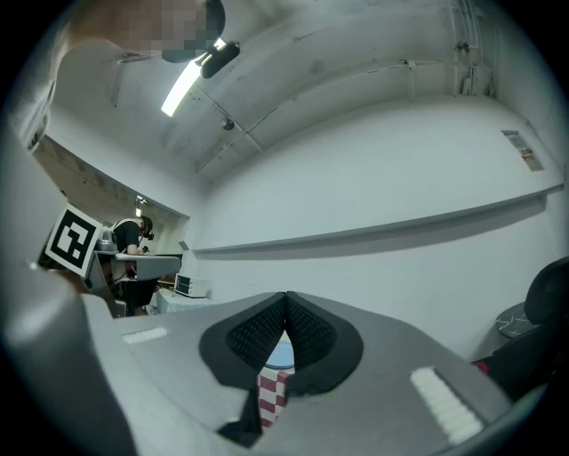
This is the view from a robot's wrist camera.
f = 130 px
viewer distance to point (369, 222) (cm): 81
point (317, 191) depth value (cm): 113
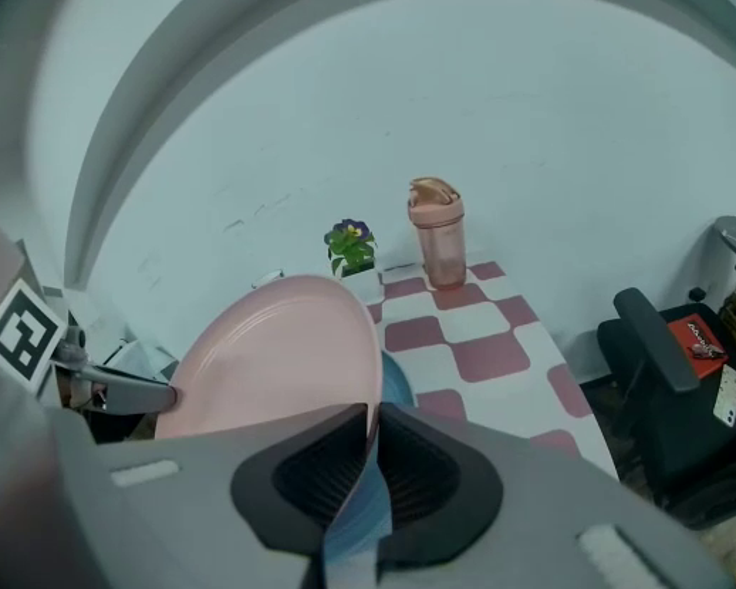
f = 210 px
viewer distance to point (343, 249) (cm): 37
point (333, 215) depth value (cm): 47
